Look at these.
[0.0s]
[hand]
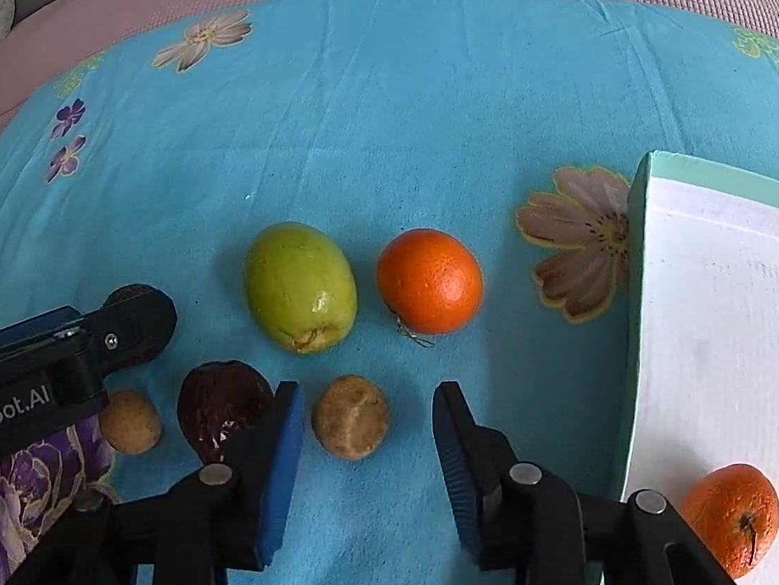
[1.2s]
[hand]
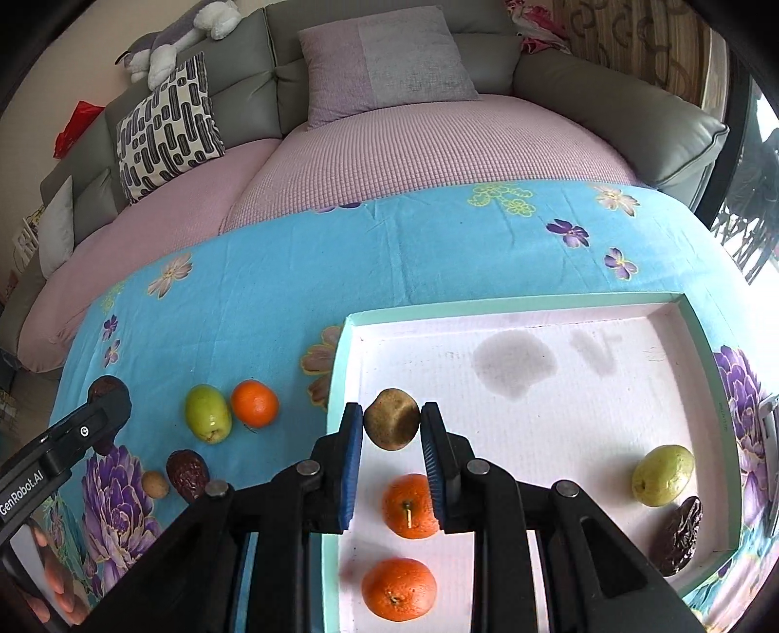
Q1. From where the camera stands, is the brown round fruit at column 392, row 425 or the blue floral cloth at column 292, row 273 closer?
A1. The brown round fruit is closer to the camera.

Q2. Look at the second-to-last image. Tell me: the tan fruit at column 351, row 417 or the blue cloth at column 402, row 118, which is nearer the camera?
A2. That's the tan fruit.

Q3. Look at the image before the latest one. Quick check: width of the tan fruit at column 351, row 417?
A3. It's about 2.4 centimetres across.

